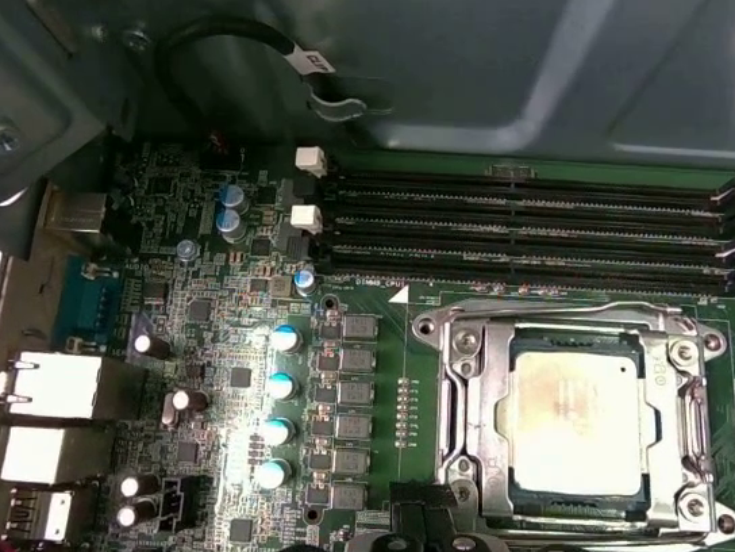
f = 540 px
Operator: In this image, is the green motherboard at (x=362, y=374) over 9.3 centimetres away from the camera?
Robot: Yes
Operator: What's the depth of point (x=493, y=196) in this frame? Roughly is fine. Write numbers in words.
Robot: Eighteen centimetres
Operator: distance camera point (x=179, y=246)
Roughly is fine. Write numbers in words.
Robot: Eighteen centimetres
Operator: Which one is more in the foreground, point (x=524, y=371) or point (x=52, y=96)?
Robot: Point (x=52, y=96)
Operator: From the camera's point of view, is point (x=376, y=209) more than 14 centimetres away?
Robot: Yes
